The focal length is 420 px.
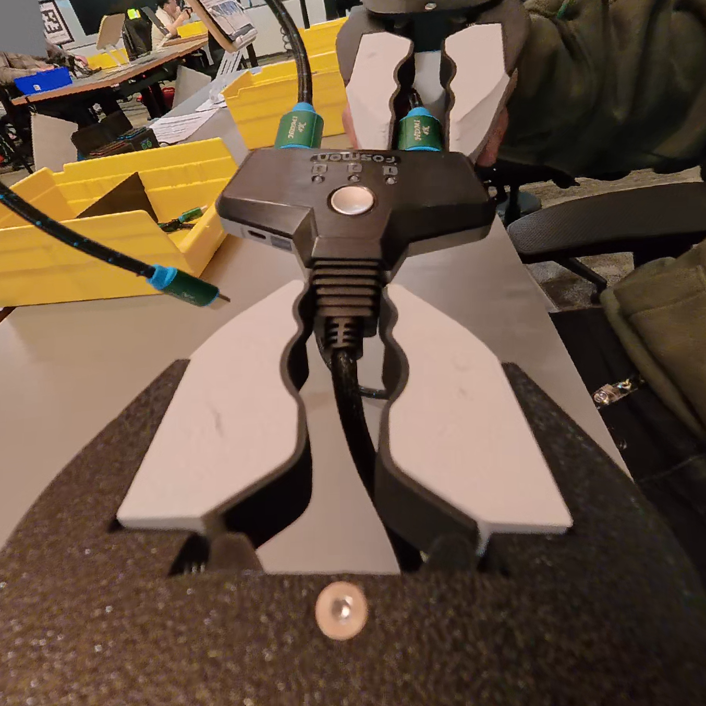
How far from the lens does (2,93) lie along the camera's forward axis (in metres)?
2.862

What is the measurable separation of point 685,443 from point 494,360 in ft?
0.780

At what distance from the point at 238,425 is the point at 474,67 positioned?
192 millimetres

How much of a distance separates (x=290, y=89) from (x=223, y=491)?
770mm

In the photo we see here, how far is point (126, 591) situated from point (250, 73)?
1.007 meters

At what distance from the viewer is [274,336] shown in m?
0.100

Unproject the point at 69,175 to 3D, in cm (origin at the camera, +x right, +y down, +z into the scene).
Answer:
(-40.9, -25.7, 57.6)

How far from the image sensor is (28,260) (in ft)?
1.440

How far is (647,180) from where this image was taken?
1805 mm

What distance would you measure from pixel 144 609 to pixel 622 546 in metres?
0.063

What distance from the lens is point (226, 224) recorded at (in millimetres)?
151

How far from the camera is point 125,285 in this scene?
1.502 feet

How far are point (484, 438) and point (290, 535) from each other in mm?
198

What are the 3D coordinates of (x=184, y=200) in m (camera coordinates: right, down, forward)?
(-0.243, -0.222, 0.581)

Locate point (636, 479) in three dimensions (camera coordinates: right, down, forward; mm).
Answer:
(171, 74, 264)

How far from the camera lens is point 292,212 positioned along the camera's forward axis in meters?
0.138

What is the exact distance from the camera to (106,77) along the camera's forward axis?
106.79 inches

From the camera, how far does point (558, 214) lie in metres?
0.453
